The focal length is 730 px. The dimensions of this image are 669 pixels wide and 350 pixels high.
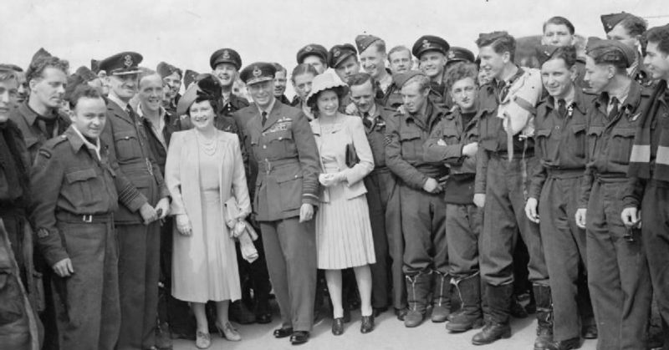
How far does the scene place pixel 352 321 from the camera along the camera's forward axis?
248 inches

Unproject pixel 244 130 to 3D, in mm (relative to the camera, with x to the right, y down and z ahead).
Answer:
(-774, -382, 6309)

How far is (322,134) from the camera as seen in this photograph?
611 cm

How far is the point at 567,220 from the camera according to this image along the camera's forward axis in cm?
501

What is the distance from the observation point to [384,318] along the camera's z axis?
6.30 metres

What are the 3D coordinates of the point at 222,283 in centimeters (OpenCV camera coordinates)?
(-89, 86, 583)

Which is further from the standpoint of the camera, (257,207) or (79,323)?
(257,207)

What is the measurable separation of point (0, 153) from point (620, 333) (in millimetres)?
3914

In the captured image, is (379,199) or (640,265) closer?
(640,265)

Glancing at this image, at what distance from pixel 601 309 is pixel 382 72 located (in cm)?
340

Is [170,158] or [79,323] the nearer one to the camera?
[79,323]

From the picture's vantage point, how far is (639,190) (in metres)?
4.41

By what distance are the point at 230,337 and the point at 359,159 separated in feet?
5.90

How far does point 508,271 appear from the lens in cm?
546

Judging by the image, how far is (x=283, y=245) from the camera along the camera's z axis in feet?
19.6

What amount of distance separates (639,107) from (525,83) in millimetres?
985

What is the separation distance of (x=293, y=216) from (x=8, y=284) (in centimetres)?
235

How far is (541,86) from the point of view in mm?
5344

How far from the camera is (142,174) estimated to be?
5.53 meters

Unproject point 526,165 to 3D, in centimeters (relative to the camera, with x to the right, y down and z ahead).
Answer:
(139, -7, 531)

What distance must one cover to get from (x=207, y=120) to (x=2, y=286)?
7.41 ft
